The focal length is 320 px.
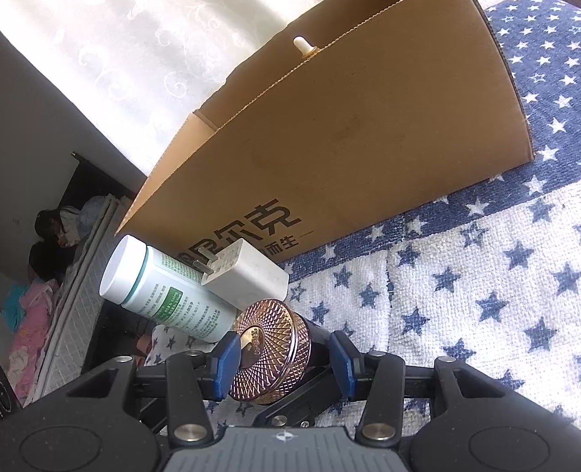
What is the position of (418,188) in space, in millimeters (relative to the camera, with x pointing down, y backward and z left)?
(-29, -177, -75)

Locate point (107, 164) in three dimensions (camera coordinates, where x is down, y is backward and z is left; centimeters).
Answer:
(-54.8, -203.2, 132.6)

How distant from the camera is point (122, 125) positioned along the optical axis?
1.539 ft

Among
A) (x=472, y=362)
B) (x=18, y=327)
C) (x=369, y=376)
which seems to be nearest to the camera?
(x=369, y=376)

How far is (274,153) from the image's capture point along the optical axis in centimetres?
17.2

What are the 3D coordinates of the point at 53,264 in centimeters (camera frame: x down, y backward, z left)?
(18.5, -203.5, 187.8)

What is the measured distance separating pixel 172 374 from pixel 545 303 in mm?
142

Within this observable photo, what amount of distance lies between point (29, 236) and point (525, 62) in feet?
12.142

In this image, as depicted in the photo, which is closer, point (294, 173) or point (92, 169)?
point (294, 173)

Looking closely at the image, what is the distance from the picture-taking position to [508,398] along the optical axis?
2.28 inches

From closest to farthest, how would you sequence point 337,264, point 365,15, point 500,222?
point 500,222
point 337,264
point 365,15

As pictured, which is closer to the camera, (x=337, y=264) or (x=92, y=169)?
(x=337, y=264)

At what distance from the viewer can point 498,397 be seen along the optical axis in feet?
0.200

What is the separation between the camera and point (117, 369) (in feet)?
0.246

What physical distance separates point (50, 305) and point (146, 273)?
210.9 cm

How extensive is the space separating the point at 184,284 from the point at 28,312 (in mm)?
2272

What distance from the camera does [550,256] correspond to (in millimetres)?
109

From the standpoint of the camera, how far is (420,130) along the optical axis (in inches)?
5.74

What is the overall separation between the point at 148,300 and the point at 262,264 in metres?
0.086

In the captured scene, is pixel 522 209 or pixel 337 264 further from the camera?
pixel 337 264

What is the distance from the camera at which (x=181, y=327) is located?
23.4 cm

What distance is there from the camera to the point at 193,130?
37.8cm

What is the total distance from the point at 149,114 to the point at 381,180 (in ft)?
1.698
